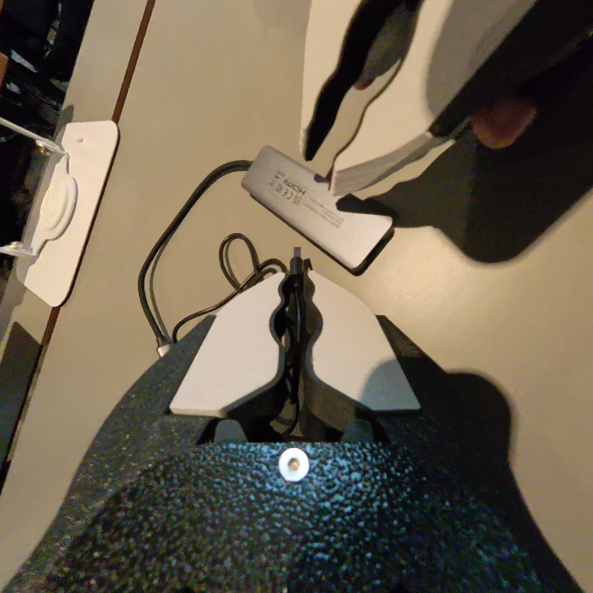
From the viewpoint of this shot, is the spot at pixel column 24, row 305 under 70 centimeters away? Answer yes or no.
Yes
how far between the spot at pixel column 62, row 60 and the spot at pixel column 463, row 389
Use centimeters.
The spot at pixel column 62, row 60 and the spot at pixel column 463, row 389 sit about 231.3 centimeters from each other.
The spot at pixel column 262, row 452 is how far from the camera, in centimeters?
The distance from the camera to the spot at pixel column 262, row 452 is 5.2 centimeters.
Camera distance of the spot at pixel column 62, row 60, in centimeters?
From the lens, the spot at pixel column 62, row 60 is about 138.4 centimeters away.
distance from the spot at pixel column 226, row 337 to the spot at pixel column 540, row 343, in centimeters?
The estimated distance from the spot at pixel column 540, row 343 to the spot at pixel column 226, row 337 is 12.8 centimeters.
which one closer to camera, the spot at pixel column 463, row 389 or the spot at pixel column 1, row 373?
Between the spot at pixel column 463, row 389 and the spot at pixel column 1, row 373, the one closer to the camera is the spot at pixel column 463, row 389.
